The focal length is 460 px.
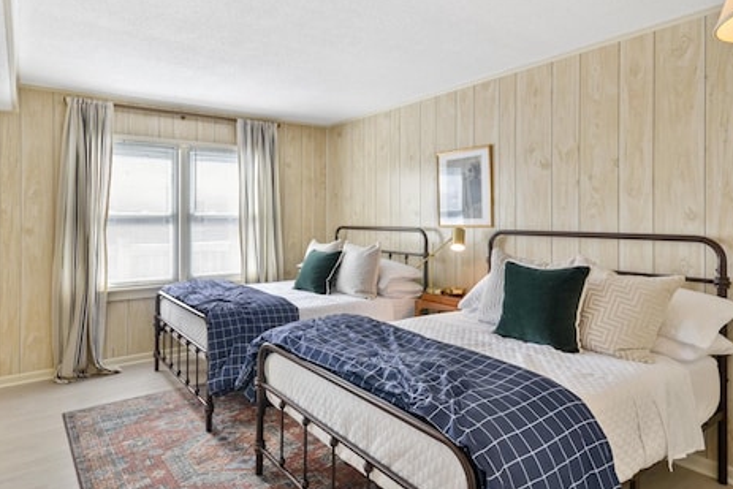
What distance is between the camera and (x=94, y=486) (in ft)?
7.32

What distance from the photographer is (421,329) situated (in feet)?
9.07

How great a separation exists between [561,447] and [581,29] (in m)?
2.42

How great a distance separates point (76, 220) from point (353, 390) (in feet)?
10.7

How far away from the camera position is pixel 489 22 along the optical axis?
107 inches

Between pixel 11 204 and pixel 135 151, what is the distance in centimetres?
112

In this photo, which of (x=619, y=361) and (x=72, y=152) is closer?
(x=619, y=361)

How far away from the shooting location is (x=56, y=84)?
11.8 feet

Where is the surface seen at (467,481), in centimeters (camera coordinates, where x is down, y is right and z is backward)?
(65, 27, -129)

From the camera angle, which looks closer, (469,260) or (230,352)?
(230,352)

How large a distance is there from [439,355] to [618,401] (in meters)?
0.69

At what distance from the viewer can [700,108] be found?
2688mm

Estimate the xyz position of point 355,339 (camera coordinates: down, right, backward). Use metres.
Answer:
(0.46, -0.06, -2.23)

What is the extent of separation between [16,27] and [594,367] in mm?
3520

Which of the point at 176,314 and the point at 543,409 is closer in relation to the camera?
the point at 543,409

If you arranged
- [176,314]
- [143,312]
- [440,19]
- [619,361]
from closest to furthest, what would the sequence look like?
[619,361]
[440,19]
[176,314]
[143,312]

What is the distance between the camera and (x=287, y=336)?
2310mm

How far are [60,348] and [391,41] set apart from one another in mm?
3590

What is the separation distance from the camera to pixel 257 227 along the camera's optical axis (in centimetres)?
485

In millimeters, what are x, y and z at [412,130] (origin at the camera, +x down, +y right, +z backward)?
(-1055, 407, -4379)

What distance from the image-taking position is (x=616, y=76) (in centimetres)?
299

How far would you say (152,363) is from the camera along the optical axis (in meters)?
4.16

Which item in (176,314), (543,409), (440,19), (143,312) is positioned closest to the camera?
(543,409)
